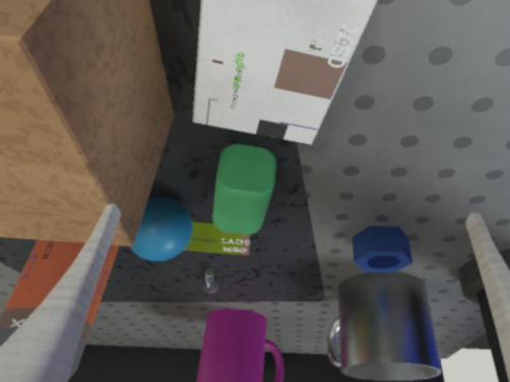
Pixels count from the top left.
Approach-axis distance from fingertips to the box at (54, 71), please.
0.014 m
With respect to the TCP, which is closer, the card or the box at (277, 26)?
the box
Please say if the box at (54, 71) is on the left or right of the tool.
left
